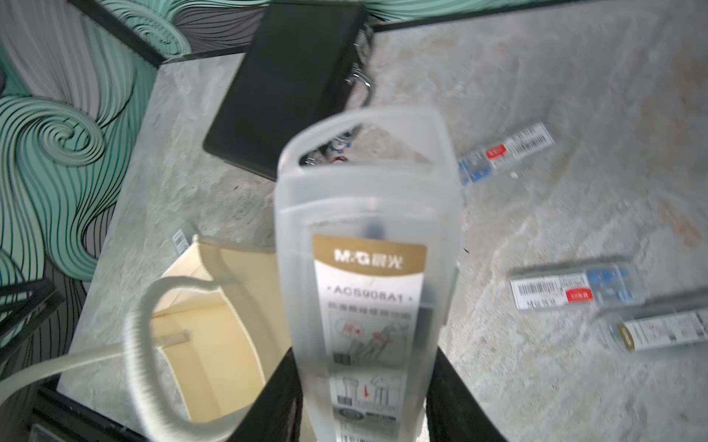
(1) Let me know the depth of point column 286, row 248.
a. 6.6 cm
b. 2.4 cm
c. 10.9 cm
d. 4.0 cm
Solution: a
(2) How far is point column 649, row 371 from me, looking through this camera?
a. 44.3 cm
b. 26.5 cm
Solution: b
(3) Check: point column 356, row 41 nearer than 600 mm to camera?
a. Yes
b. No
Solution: a
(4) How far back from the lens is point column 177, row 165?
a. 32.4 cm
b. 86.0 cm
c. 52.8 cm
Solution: c
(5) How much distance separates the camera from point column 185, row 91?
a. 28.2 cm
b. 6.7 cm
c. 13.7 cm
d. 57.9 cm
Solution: d
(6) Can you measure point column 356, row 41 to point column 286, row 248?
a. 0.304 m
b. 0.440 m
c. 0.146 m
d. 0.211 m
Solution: b
